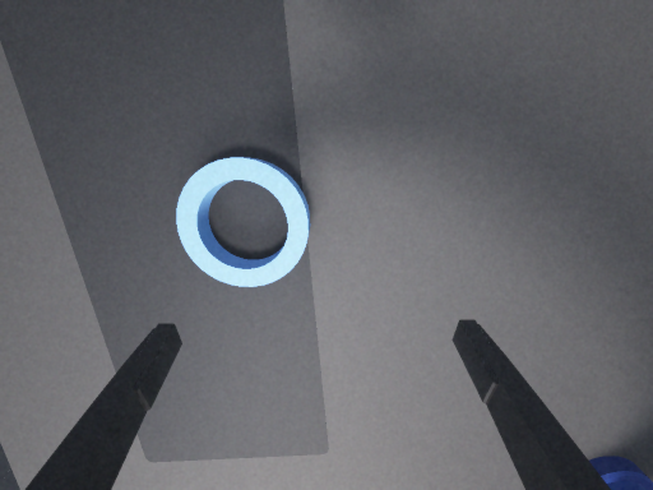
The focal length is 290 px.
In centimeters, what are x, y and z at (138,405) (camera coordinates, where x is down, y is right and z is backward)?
(4.2, -5.0, -7.6)

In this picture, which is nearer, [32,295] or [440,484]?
[32,295]

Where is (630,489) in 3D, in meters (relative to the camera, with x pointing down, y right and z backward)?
(0.266, 0.332, -0.313)

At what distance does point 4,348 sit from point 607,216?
24.07 inches

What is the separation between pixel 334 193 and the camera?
0.833 ft

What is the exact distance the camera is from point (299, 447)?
340mm

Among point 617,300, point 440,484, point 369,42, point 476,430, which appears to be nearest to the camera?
point 369,42

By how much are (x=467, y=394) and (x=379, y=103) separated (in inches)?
12.26

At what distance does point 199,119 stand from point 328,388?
29.3 cm

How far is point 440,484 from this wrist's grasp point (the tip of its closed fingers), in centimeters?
39.7

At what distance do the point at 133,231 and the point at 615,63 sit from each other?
1.395ft

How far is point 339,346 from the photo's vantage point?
11.78 inches

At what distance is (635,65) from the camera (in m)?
0.223

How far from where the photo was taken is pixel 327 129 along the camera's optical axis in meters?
0.239

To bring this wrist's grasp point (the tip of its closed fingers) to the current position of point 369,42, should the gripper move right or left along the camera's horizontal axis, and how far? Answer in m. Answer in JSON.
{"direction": "right", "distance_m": 0.035}

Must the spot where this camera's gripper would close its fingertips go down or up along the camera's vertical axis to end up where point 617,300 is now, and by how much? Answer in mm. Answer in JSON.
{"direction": "down", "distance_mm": 25}

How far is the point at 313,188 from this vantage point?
9.95 inches

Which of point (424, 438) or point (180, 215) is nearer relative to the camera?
point (180, 215)

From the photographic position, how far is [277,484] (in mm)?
358

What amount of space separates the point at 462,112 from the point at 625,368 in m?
0.321

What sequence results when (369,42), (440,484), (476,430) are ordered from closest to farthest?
(369,42)
(476,430)
(440,484)

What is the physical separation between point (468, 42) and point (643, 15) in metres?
0.128

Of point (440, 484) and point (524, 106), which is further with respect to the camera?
point (440, 484)

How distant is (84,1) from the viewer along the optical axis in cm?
21.5

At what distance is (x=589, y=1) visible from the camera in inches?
8.32

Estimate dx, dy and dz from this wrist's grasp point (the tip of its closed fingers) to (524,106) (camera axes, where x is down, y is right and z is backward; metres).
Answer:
(-0.141, 0.163, -0.135)

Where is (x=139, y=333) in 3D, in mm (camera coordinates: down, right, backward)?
(92, -194, -298)
